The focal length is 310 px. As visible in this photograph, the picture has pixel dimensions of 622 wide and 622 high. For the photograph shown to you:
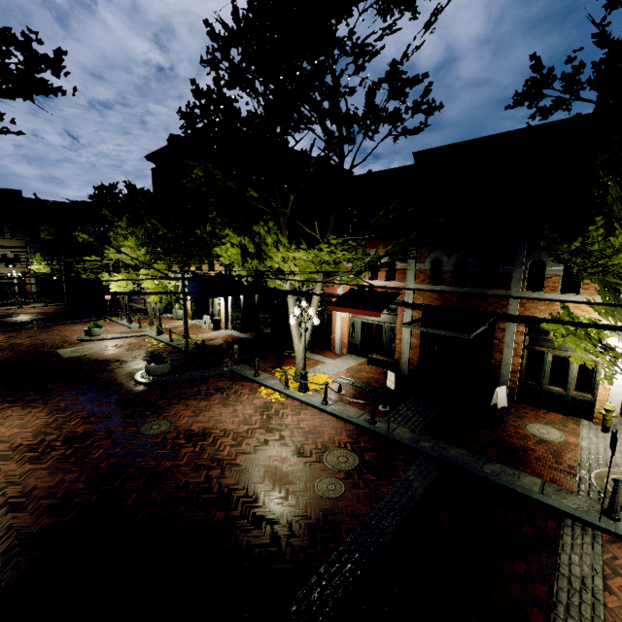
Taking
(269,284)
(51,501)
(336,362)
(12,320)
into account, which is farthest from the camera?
(12,320)

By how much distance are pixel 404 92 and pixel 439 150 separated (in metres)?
3.58

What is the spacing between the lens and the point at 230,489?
7.41 meters

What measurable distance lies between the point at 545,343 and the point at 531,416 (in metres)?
2.63

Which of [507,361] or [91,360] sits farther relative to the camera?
[91,360]

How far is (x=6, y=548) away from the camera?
19.2 feet

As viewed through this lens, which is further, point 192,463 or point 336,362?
point 336,362

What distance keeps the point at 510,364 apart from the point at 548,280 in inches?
129

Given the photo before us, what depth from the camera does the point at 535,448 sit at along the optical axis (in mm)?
9000

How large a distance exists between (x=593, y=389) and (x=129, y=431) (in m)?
15.2

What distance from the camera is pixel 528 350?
11523mm

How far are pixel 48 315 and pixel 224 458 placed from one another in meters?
29.5

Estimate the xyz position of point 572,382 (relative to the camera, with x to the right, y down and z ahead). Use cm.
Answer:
(902, 246, 1071)

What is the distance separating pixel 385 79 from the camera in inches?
363

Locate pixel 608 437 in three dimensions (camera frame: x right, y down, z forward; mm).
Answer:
(9152, 3897, 9555)

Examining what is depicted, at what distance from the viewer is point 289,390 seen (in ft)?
41.6

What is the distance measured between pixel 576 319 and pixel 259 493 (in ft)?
28.0

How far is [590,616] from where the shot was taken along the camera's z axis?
15.9 ft

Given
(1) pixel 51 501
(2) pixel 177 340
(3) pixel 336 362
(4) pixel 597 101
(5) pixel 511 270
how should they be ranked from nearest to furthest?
(4) pixel 597 101, (1) pixel 51 501, (5) pixel 511 270, (3) pixel 336 362, (2) pixel 177 340

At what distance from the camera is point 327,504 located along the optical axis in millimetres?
6980

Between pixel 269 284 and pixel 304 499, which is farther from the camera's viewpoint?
pixel 269 284

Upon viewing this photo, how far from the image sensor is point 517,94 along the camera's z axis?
22.0 ft

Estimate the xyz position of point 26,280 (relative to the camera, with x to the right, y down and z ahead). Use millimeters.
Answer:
(-32049, -3451, 35062)
